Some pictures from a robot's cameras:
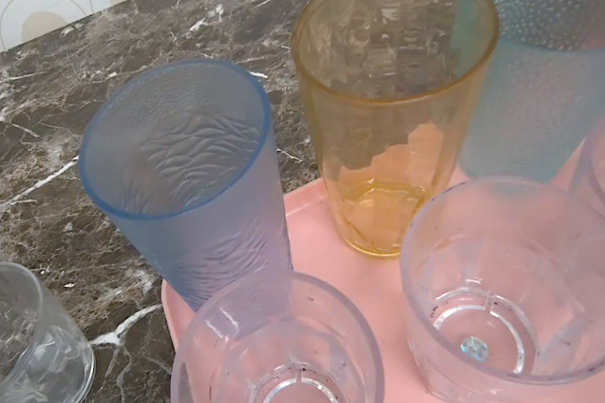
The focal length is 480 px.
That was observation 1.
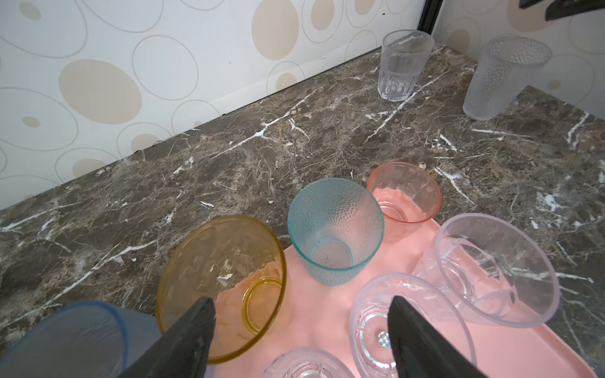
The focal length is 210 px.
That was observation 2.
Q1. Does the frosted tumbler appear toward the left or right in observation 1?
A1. left

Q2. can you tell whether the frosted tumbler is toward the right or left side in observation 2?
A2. right

